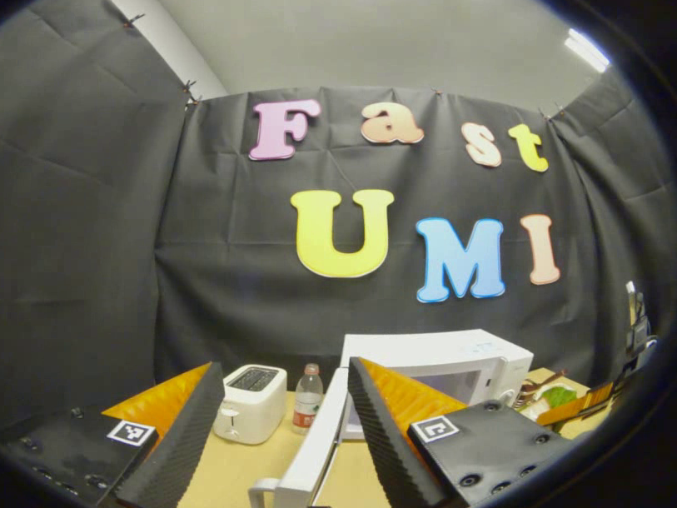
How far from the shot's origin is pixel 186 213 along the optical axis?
0.857m

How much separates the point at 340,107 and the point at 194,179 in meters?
0.742

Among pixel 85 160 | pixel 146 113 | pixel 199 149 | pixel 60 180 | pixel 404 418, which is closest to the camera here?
pixel 404 418

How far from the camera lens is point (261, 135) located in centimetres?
99.6

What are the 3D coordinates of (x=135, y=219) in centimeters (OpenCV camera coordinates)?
(-67.0, -12.9, 69.2)

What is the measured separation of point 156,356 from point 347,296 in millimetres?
754

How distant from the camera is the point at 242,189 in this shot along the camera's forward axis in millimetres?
918

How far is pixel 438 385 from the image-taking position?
0.598 meters

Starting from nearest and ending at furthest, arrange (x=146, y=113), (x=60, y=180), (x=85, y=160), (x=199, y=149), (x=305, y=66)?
(x=60, y=180)
(x=85, y=160)
(x=146, y=113)
(x=199, y=149)
(x=305, y=66)

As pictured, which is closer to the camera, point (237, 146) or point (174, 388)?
point (174, 388)

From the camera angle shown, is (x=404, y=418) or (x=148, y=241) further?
(x=148, y=241)

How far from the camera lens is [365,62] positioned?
6.024ft

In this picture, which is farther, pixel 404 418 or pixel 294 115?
pixel 294 115

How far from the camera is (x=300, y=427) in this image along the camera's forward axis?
1.729ft

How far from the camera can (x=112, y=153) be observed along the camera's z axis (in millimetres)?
573

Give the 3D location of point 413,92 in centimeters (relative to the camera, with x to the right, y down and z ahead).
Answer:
(43.2, -90.3, 108.7)

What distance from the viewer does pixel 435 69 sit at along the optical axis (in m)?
1.740

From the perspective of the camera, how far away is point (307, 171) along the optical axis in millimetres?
949

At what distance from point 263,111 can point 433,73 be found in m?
1.851

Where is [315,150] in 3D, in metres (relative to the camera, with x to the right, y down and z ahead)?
(-0.078, -0.464, 0.979)

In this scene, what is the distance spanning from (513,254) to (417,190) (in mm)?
487

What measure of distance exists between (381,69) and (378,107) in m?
1.460

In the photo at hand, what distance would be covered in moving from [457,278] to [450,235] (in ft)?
0.568
